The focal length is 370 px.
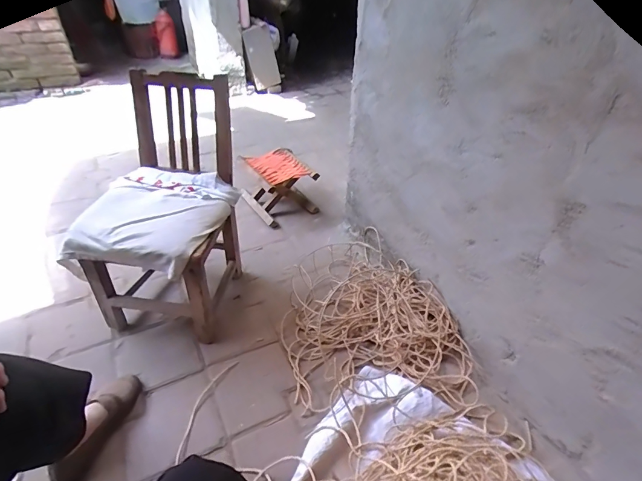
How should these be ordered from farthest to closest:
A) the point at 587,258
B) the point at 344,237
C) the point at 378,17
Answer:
the point at 344,237
the point at 378,17
the point at 587,258

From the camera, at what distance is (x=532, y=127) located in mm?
677

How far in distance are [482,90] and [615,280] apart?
416 millimetres

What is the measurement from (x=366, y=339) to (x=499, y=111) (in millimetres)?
647

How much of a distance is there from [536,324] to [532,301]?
2.10 inches

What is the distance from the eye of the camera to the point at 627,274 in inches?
23.71

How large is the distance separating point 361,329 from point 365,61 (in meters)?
0.77

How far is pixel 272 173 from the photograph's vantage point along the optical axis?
4.693ft

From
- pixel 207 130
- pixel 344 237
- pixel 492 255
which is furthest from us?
pixel 207 130

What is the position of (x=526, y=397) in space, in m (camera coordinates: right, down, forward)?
(0.478, 0.365, 0.864)

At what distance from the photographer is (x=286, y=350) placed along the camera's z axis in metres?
1.00

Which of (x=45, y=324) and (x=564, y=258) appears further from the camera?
(x=45, y=324)

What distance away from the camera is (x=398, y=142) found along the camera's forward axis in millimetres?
1020

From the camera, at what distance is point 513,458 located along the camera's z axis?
802 mm

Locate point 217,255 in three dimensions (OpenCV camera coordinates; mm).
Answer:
(-339, 50, 1219)

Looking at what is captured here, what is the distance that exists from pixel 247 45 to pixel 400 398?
7.802 feet

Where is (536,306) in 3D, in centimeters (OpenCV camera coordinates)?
(44.8, 13.8, 77.5)

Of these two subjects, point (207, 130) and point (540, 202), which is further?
point (207, 130)

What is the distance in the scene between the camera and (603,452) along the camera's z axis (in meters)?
0.74

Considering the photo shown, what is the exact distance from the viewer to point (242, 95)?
2622 mm

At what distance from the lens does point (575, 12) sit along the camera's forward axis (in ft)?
1.86

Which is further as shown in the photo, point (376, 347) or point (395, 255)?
point (395, 255)

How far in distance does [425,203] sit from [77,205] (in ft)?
4.44
